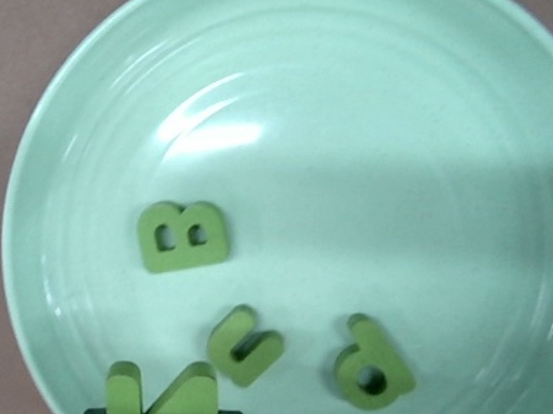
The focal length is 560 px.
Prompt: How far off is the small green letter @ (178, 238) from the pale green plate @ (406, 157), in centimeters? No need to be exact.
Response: 8

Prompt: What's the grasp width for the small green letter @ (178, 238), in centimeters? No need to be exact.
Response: 3

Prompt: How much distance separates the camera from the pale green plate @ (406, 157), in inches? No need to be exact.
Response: 8

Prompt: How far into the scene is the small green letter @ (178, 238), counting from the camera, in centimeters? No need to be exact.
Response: 20

